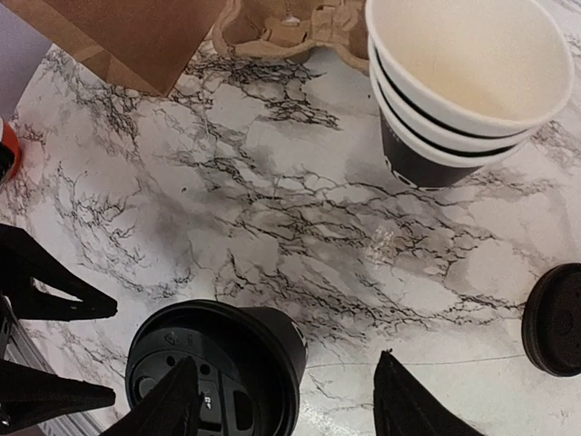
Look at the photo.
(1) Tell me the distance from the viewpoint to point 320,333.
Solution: Point 320,333 sits about 8.7in away.
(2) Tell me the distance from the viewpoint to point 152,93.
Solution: Point 152,93 sits about 11.7in away.
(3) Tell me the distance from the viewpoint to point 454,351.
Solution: Point 454,351 sits about 7.7in away.
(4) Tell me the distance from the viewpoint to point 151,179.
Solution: Point 151,179 sits about 11.1in away.
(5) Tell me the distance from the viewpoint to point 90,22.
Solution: Point 90,22 sits about 7.3in away.
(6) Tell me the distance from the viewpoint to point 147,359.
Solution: Point 147,359 sits about 4.8in away.
